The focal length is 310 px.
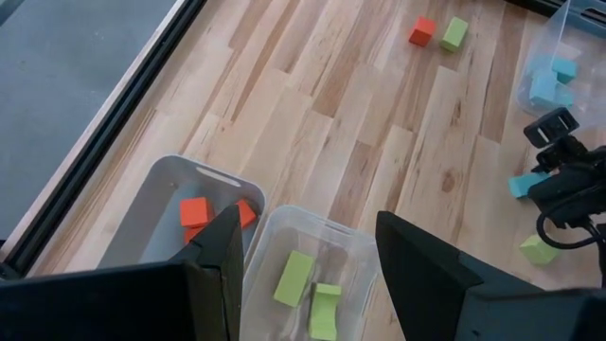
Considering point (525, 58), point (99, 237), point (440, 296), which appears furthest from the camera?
point (525, 58)

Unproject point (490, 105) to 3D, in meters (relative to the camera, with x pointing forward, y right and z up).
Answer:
(0.516, 0.314, 0.115)

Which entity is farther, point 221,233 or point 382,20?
point 382,20

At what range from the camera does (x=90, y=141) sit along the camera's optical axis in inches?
16.29

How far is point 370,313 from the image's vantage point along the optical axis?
398 mm

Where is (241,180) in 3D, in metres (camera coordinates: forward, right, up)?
(0.355, -0.073, -0.008)

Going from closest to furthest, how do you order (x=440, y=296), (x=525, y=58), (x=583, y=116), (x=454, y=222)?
1. (x=440, y=296)
2. (x=454, y=222)
3. (x=583, y=116)
4. (x=525, y=58)

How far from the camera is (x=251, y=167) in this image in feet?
1.449

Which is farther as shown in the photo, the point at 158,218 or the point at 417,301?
the point at 158,218

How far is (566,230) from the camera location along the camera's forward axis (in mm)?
460

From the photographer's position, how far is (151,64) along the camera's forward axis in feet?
1.508

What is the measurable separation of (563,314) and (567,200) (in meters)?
0.445

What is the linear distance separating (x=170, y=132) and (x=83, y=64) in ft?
4.368

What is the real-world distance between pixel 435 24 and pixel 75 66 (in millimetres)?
1549

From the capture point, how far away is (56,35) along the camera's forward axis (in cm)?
142.5

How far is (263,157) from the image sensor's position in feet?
1.469

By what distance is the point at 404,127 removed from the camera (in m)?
0.486

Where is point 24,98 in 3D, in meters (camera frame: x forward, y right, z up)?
(1.320, -1.222, 0.323)

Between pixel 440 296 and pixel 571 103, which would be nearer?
pixel 440 296

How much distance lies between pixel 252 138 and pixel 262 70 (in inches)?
4.70

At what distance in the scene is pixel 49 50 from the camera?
1399mm

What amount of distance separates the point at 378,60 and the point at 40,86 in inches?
60.94

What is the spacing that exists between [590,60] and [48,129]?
5.830 feet
